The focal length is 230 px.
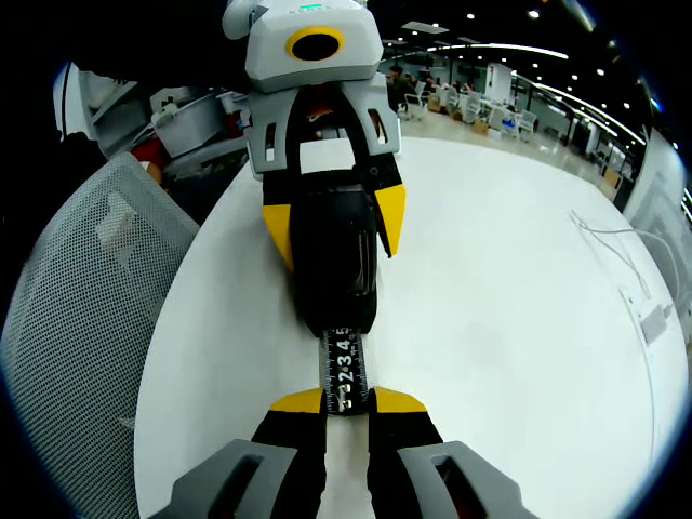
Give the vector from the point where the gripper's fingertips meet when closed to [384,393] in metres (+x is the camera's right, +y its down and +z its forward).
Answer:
(0.012, -0.008, -0.033)

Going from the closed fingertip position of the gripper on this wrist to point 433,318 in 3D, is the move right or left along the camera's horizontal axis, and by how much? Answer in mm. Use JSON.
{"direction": "right", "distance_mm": 54}

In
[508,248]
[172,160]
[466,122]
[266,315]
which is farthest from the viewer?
[466,122]

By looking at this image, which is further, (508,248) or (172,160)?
(172,160)

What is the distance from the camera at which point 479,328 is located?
142 mm

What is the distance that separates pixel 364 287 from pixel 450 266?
0.321 ft

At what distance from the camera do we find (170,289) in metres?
0.183

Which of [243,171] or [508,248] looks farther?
[243,171]

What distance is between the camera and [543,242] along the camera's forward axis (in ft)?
0.648

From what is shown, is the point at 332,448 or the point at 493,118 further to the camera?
the point at 493,118

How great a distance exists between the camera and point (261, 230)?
23.2 centimetres

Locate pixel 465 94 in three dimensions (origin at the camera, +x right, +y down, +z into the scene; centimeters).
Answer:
(194.8, -303.5, 257.5)

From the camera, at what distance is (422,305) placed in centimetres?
15.9

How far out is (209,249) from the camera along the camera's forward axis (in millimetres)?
217

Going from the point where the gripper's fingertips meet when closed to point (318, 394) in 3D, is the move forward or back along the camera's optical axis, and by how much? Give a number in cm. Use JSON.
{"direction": "back", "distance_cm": 3.4}

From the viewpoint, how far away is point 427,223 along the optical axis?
218 mm

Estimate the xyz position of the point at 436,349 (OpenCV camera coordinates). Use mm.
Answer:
(56, 49, 136)

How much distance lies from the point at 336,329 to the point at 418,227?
13.3 centimetres

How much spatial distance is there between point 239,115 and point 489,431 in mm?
1233

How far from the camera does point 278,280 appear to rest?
0.185m

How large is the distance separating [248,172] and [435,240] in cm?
33.0

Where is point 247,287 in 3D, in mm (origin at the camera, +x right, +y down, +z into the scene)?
(-87, 10, 181)

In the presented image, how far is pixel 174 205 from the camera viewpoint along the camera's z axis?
0.233 meters

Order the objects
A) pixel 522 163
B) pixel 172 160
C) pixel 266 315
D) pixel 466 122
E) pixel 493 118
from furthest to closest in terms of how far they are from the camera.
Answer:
pixel 466 122, pixel 493 118, pixel 172 160, pixel 522 163, pixel 266 315

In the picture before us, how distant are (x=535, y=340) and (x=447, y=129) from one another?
11.875ft

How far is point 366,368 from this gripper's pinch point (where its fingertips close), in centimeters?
1.1

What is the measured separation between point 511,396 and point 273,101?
254 mm
